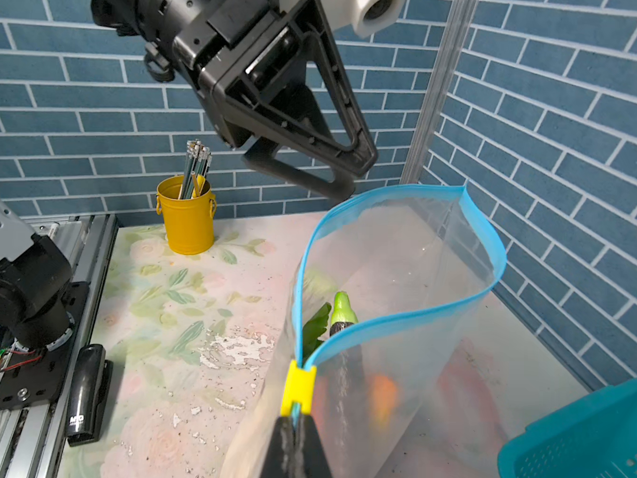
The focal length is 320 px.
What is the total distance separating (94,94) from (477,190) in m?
0.762

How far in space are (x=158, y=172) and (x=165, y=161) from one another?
0.029 m

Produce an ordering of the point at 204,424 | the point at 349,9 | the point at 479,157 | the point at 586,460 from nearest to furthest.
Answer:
the point at 349,9
the point at 204,424
the point at 586,460
the point at 479,157

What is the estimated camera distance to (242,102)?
0.155m

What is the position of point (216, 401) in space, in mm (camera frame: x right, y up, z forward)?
(-135, -199, 401)

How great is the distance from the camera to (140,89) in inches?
22.24

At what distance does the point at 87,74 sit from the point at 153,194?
0.235 meters

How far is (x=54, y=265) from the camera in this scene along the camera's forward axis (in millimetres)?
368

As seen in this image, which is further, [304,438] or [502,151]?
[502,151]

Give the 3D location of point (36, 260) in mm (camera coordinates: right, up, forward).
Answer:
(-335, -25, 348)

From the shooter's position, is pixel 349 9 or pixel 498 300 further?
pixel 498 300

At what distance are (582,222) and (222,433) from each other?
595 millimetres

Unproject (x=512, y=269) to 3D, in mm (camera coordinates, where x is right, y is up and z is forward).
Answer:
(366, -55, 645)

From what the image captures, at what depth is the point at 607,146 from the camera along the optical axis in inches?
19.48

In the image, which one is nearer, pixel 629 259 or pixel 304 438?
pixel 304 438

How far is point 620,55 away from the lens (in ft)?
1.563

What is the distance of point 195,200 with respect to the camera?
554mm

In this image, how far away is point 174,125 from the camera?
619mm

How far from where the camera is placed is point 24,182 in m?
0.576

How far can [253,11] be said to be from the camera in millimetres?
157

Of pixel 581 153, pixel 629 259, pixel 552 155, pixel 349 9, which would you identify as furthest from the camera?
pixel 552 155

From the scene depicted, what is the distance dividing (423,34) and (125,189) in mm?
697

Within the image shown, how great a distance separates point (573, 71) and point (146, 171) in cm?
76.2
